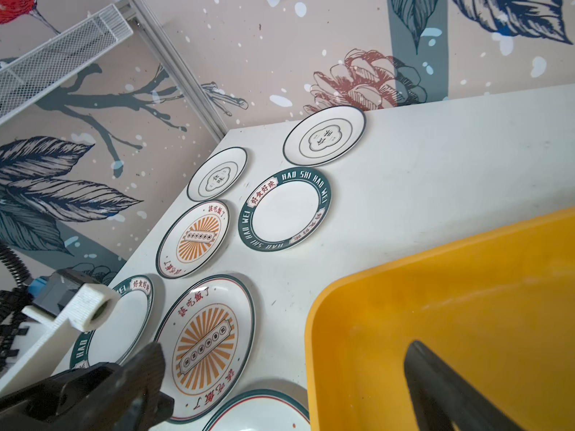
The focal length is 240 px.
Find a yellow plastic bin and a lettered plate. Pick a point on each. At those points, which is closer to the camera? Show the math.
Yellow plastic bin: at (516, 301), depth: about 22.8 cm
Lettered plate: at (205, 334), depth: about 36.4 cm
Depths: 22.8 < 36.4
Answer: yellow plastic bin
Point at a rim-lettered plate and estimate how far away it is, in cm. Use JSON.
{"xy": [193, 239], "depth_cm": 51.5}
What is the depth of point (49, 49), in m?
0.462
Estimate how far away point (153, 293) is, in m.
0.452
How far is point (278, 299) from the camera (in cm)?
34.9
